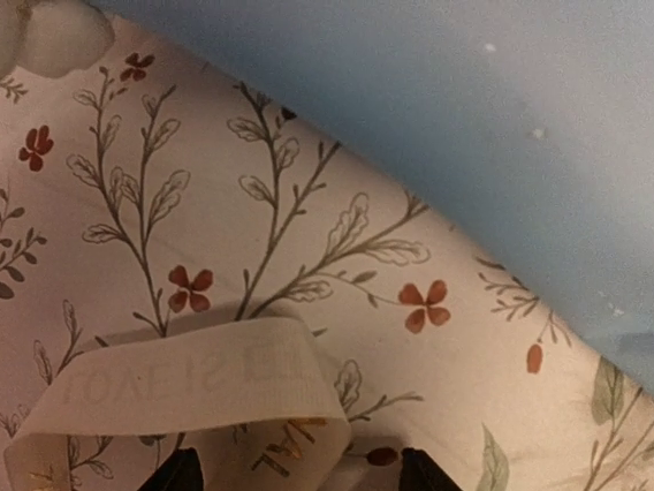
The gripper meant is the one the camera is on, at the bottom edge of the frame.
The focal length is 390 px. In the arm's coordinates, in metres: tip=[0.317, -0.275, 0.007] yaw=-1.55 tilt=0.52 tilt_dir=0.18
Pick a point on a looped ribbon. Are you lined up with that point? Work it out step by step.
Looped ribbon: pixel (259, 374)
Spot straight below the gripper: (300, 464)
Error right in the image ≈ -0.009 m
Error up in the image ≈ 0.026 m
Image right, in the arm's axes = (cos(yaw), sin(yaw)) = (cos(-1.55), sin(-1.55)) = (0.021, -1.000)
Image up, in the arm's axes = (-sin(yaw), cos(yaw)) = (1.000, 0.021)
Move = error right * image right + error up * image up = -0.009 * (0.021, -1.000) + 0.026 * (1.000, 0.021) = (0.026, 0.010) m
Target = tip + move = (0.317, -0.275) + (0.026, 0.010) = (0.343, -0.265) m
Length of the move = sqrt(0.026^2 + 0.010^2) = 0.028 m
Lined up (within 0.02 m)? 0.028 >= 0.02, so no
